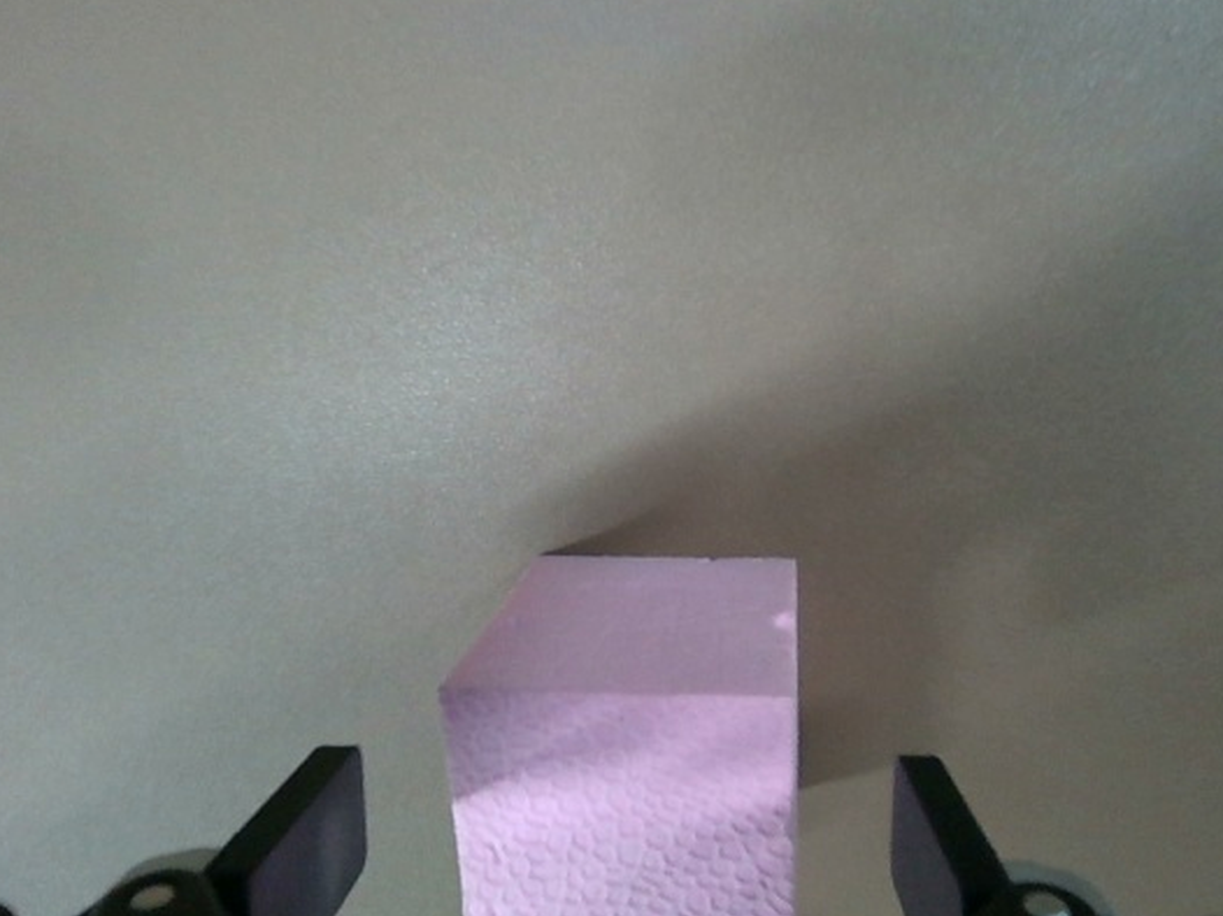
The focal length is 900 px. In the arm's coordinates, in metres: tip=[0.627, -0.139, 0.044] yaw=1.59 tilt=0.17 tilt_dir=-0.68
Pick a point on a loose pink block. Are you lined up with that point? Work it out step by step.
Loose pink block: at (624, 798)
Where the gripper would land: (629, 801)
Error right in the image: about 0.002 m
Error up in the image: about 0.009 m
Image right, in the arm's axes = (cos(yaw), sin(yaw)) = (cos(1.59), sin(1.59)) = (-0.019, 1.000)
Image up, in the arm's axes = (-sin(yaw), cos(yaw)) = (-1.000, -0.019)
Move = error right * image right + error up * image up = 0.002 * (-0.019, 1.000) + 0.009 * (-1.000, -0.019) = (-0.009, 0.002) m
New position = tip + move = (0.627, -0.139) + (-0.009, 0.002) = (0.618, -0.137) m
Length of the move = sqrt((-0.009)^2 + 0.002^2) = 0.009 m
Lined up (within 0.02 m)? 0.009 < 0.02, so yes
